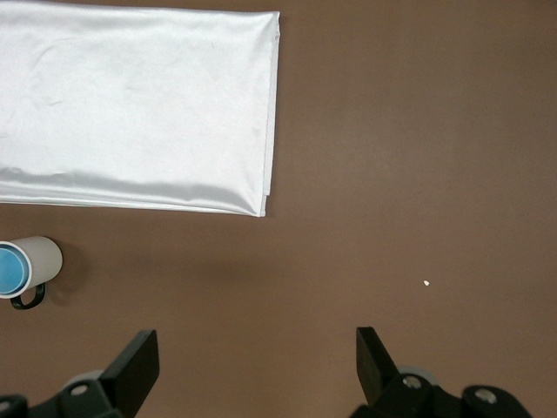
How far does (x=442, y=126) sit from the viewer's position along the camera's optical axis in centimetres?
58.1

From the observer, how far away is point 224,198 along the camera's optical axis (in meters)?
0.595

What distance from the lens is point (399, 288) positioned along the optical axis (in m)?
0.606

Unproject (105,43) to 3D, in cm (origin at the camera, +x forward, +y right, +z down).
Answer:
(59.2, -31.0, -29.7)

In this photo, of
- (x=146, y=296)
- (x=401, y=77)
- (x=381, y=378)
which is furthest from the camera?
(x=146, y=296)

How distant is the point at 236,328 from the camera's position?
0.624 meters

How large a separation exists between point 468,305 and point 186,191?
54.6cm

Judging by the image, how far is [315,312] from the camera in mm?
615

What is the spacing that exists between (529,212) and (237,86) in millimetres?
559

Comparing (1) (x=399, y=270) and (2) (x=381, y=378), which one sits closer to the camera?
(2) (x=381, y=378)

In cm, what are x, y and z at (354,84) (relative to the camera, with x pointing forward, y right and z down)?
(58.2, 12.9, -21.8)

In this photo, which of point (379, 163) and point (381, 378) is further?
point (379, 163)

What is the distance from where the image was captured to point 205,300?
62.2 centimetres

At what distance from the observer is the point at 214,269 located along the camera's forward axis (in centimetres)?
61.7

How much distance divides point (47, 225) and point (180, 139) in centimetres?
30.1

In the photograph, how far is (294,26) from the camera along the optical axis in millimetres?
579

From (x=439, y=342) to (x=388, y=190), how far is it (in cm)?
29.5
